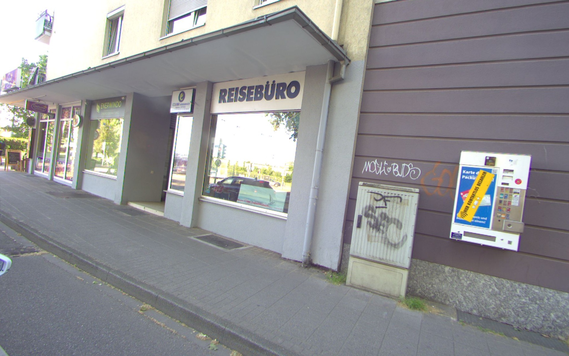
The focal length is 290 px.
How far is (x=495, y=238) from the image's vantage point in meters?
3.27

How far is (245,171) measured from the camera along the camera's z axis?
33.6ft

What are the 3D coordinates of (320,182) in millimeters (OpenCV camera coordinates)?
(545, -56, 4576)

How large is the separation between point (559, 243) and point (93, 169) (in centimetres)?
1287

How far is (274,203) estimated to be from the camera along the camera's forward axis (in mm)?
5526

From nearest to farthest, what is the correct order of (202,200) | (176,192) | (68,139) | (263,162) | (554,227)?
1. (554,227)
2. (202,200)
3. (176,192)
4. (263,162)
5. (68,139)

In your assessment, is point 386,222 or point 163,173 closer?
point 386,222

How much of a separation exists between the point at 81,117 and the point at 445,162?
39.3 ft

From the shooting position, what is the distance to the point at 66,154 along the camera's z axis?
11665mm

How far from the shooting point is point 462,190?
3457 mm

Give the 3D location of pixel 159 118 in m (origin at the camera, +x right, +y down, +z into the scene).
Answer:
(-3.93, -2.01, 9.11)

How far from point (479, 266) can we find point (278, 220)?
303cm

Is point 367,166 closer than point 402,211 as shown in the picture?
No

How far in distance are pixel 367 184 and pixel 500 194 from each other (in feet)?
4.91

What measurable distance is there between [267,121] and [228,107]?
1.37 metres

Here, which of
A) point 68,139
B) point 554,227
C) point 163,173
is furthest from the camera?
point 68,139

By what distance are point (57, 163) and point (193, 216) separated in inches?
388

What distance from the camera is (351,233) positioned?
4308mm

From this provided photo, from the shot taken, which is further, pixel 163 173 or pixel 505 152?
pixel 163 173

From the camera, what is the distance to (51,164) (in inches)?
492

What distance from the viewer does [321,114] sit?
4647 millimetres

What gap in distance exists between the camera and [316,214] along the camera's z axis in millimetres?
4568

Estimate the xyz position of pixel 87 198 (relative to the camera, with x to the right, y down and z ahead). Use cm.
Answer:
(-607, 38, 895)
